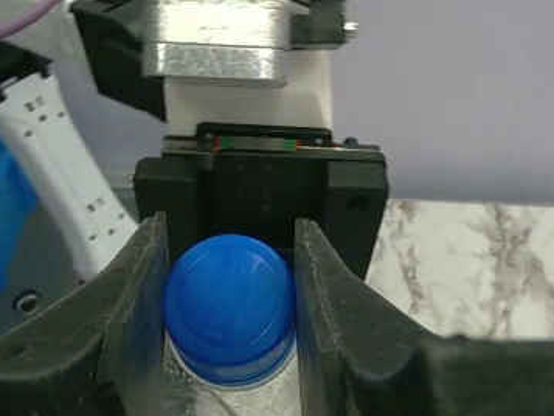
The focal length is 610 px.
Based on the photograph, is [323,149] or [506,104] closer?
[323,149]

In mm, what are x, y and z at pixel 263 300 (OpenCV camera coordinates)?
(-3, 19, 126)

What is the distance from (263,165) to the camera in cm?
20.9

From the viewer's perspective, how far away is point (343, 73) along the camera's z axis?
0.749 meters

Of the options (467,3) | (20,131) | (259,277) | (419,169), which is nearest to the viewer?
(259,277)

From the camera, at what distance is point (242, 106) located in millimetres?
211

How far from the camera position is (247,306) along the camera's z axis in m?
0.125

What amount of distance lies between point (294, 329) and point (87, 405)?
72 mm

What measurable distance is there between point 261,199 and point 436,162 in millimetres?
657

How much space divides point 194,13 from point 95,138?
2.428 feet

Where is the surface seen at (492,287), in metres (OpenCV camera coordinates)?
(0.255, 0.093, 0.734)

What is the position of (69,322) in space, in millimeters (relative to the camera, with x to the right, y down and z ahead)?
(-29, 16, 86)

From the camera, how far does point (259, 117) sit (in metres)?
0.214

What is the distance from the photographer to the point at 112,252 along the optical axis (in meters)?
0.563

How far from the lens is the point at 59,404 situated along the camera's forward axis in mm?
55

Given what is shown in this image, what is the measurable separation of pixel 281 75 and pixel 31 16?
242 mm

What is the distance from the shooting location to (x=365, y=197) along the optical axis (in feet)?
0.669

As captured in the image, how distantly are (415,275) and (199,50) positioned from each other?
0.629m

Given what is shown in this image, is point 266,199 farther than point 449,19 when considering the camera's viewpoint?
No

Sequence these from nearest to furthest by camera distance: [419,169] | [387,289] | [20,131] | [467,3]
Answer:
[20,131]
[467,3]
[387,289]
[419,169]

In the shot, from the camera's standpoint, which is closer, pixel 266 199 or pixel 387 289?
pixel 266 199

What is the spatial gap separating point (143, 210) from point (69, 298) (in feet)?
0.376

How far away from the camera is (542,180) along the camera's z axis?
84.7 centimetres
